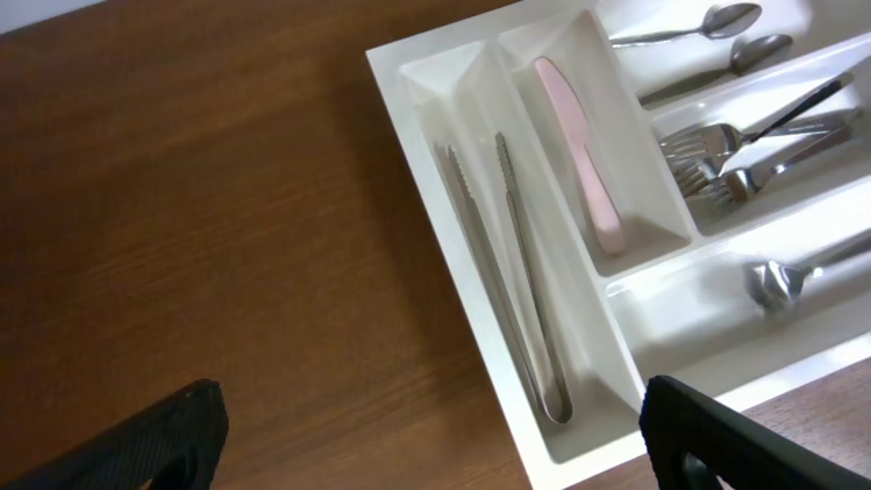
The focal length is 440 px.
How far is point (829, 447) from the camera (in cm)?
34.4
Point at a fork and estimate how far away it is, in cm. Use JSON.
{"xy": [700, 150], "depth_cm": 36.7}
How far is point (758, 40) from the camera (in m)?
0.382
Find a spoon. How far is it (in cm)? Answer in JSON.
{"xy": [727, 21], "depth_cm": 38.4}
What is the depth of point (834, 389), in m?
0.350
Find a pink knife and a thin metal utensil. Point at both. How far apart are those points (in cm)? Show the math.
Pink knife: at (564, 100), depth ≈ 37.2 cm
Thin metal utensil: at (542, 372), depth ≈ 34.0 cm
Difference in the image plane ≈ 22.2 cm
Depth difference = 37.2 − 34.0 = 3.2 cm
Straight-line distance = √(difference in the image plane² + depth difference²) = √(22.2² + 3.2²) = 22.4 cm
